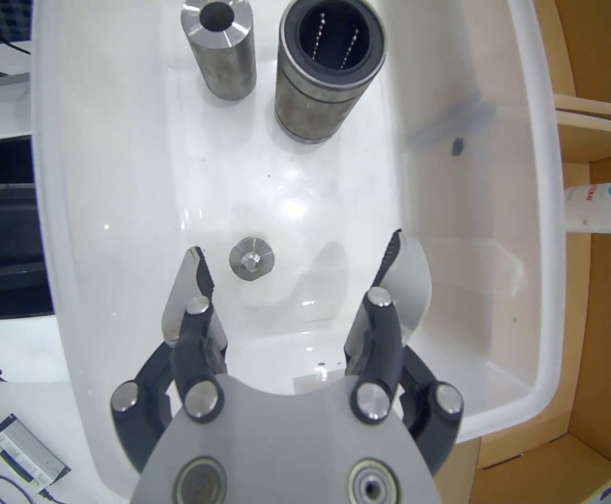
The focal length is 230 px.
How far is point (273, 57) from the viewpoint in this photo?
16.2cm

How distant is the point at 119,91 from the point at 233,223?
0.10m

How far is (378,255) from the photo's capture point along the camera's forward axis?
0.593 ft

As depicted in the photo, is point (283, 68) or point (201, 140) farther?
point (201, 140)

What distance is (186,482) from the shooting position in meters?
0.04

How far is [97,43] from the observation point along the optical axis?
0.10 meters

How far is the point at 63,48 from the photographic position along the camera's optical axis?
78 millimetres

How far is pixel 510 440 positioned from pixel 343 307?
244mm

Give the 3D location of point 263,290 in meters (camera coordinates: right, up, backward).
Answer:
(-0.026, -0.036, -0.173)

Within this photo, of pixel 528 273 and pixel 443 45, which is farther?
pixel 443 45

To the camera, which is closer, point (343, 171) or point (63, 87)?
point (63, 87)

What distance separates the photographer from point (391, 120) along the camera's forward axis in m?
0.17

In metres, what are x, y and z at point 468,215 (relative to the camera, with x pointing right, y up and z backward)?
(0.097, 0.015, -0.123)

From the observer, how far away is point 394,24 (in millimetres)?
156

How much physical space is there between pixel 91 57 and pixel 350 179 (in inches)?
6.42

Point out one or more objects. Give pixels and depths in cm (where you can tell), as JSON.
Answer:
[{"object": "clear bin", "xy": [543, 239]}, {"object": "steel cylinder", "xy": [222, 52], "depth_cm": 11.5}, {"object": "small metal stud", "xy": [252, 259]}]

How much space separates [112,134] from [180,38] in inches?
3.77

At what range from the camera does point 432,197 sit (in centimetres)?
14.9
